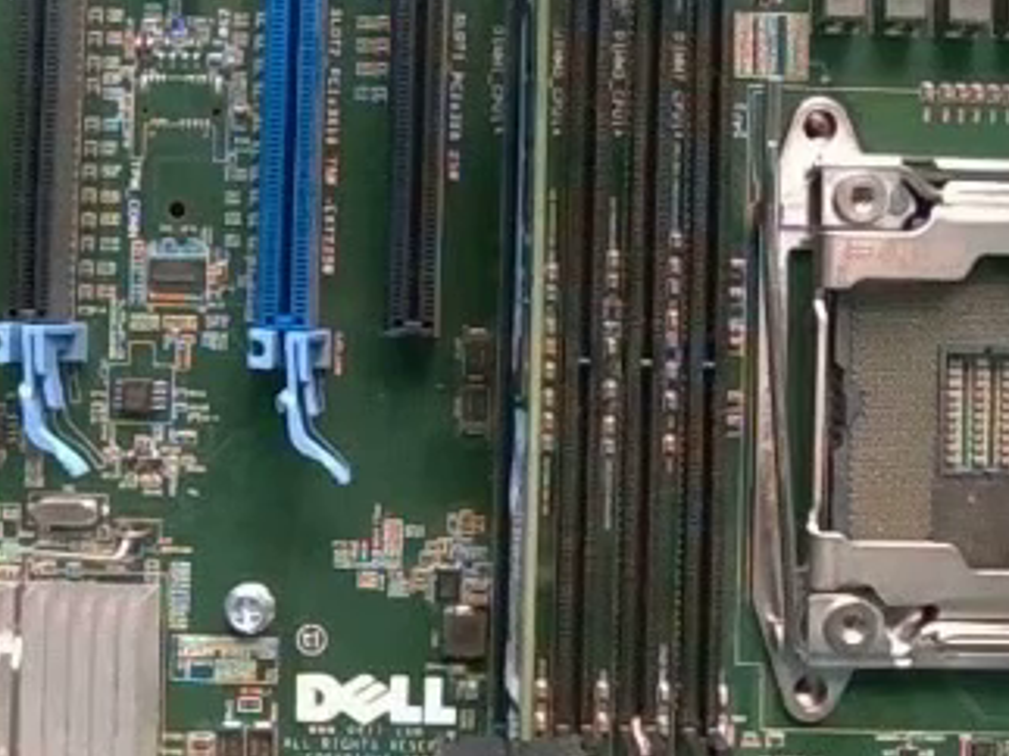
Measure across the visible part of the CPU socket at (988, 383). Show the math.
Physical span ≈ 8.3 cm
Edges: (983, 670), (992, 164)
Span in the image = √((992 − 983)² + (670 − 164)²) = 506 px
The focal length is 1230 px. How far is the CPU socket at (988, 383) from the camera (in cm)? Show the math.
Depth = focal length × physical span ÷ span in the image = 1230 × 8.3 ÷ 506 = 20.2 cm
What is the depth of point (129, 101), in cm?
20.7
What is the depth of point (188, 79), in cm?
20.7
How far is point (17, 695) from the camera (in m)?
0.196
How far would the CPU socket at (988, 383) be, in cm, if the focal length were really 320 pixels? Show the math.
Depth = focal length × physical span ÷ span in the image = 320 × 8.3 ÷ 506 = 5.2 cm
